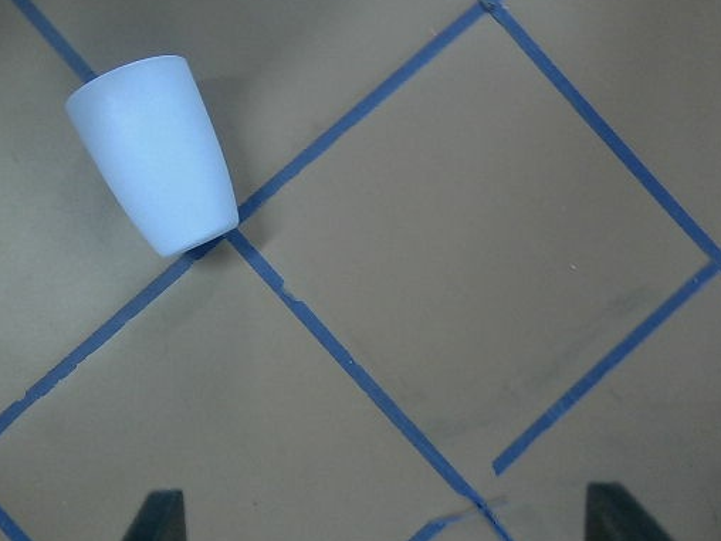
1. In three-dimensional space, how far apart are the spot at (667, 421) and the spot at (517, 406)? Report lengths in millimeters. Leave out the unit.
105
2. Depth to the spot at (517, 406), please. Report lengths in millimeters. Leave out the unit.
455
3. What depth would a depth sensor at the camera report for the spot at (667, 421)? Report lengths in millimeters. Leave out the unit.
463
